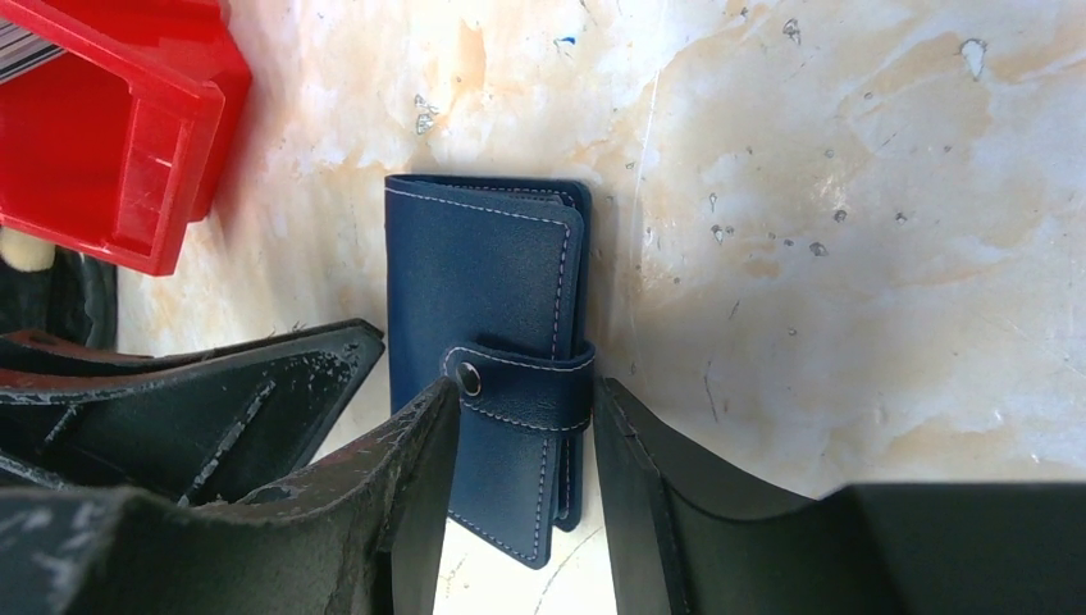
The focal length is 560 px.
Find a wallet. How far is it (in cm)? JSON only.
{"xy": [484, 233], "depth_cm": 14.7}
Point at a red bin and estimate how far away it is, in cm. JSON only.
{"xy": [156, 69], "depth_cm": 19.5}
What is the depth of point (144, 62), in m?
0.19
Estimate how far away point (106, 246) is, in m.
0.26
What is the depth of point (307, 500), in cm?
7.0
